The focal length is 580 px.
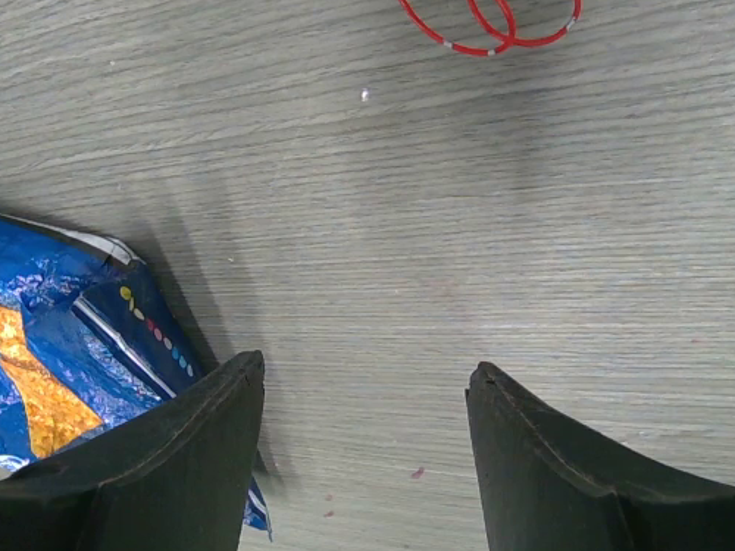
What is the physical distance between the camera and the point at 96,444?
87mm

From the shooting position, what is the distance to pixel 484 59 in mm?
165

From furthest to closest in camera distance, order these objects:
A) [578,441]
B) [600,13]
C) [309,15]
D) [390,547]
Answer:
1. [390,547]
2. [309,15]
3. [600,13]
4. [578,441]

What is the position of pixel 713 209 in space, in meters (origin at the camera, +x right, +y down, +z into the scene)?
(0.101, -0.019, 0.167)

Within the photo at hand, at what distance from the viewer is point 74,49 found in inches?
8.07

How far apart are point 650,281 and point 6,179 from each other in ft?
0.852

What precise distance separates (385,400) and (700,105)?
16.2 centimetres

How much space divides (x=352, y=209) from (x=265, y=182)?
0.110 ft

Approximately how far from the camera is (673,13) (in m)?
0.145

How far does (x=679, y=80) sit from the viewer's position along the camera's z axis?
15.3 cm

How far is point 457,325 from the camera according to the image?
21.7 centimetres

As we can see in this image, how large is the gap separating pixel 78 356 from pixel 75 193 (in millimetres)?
68

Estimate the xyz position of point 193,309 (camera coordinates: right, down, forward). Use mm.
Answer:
(-78, 15, 258)

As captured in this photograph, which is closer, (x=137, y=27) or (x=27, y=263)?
(x=137, y=27)

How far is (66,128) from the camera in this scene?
0.225 metres

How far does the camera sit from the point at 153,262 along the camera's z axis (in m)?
0.249

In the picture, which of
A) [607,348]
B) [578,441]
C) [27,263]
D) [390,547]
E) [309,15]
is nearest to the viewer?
[578,441]

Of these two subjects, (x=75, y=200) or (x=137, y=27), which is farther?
(x=75, y=200)

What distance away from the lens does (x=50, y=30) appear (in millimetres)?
204

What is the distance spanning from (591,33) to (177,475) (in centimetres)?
14.6

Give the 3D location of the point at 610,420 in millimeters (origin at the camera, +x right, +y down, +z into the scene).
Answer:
(94, 56, 219)

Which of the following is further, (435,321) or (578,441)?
(435,321)

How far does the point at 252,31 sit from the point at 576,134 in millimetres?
104
